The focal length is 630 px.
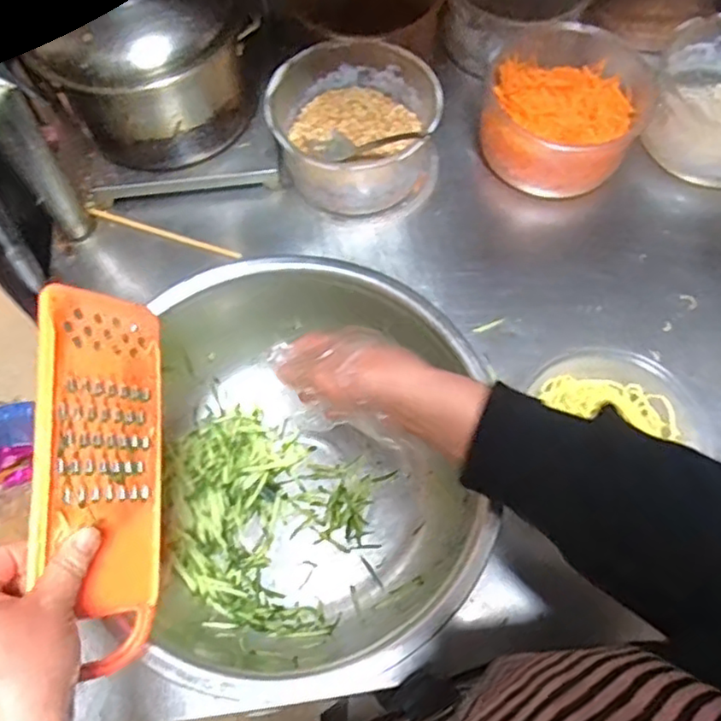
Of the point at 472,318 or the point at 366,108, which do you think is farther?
the point at 366,108

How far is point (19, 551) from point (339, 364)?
0.709 feet

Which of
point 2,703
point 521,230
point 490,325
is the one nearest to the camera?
point 2,703

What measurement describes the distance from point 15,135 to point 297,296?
0.30m

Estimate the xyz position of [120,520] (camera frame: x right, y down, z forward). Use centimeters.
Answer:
(-15.3, 10.2, 40.1)

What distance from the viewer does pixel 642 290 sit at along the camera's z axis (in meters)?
0.67

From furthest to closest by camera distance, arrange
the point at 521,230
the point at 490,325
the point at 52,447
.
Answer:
1. the point at 521,230
2. the point at 490,325
3. the point at 52,447

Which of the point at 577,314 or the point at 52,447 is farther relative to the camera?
the point at 577,314

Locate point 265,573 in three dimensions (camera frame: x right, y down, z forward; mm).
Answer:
(-84, 188, 555)

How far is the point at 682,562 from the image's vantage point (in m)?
0.35

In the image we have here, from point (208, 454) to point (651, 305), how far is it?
1.556ft

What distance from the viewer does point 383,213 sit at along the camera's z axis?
704 millimetres

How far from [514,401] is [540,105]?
0.41 m

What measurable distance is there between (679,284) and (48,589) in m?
0.64

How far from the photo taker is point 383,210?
703 mm

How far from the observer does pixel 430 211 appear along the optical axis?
0.71 metres

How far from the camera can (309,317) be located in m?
0.60

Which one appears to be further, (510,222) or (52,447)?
(510,222)

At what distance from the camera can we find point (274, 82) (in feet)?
2.13

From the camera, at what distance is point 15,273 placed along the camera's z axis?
2.100 feet

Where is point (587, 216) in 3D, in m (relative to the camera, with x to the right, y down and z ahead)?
(0.254, -0.161, 0.706)

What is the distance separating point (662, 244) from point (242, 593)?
565 mm

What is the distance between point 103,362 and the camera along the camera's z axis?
1.355ft
